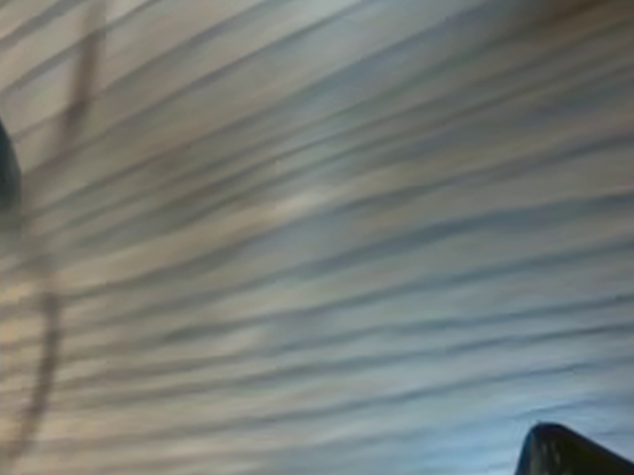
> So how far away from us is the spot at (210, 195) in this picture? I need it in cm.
16.8 centimetres
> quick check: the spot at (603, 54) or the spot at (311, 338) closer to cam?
The spot at (603, 54)
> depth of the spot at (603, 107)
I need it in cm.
15.0 centimetres
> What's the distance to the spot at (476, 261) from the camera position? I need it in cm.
16.4 centimetres
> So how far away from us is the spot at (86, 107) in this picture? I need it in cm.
16.6 centimetres
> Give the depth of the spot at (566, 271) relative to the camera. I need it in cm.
16.1 centimetres
